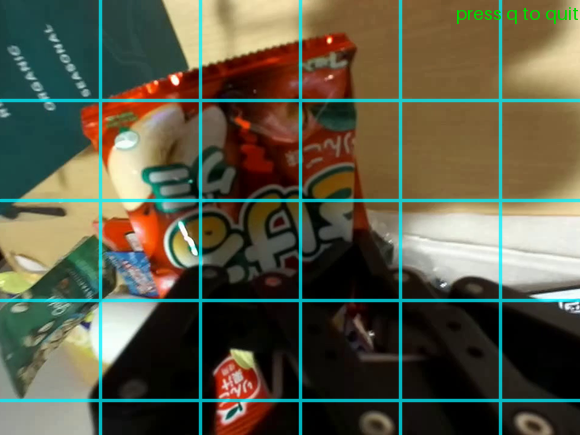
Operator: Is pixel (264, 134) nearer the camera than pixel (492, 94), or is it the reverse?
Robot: The nearer one is pixel (264, 134).
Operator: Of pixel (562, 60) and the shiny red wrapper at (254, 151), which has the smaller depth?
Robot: The shiny red wrapper at (254, 151).
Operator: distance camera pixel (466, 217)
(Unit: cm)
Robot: Depth: 44.1 centimeters.
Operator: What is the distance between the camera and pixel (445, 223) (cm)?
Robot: 45.2 centimeters.
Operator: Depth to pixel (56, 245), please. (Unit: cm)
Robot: I'd estimate 68.3 centimeters.
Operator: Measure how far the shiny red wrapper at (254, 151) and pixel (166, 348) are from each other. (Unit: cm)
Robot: About 6.8 centimeters apart.
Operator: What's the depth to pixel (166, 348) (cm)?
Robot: The camera is 9.5 centimeters from pixel (166, 348).
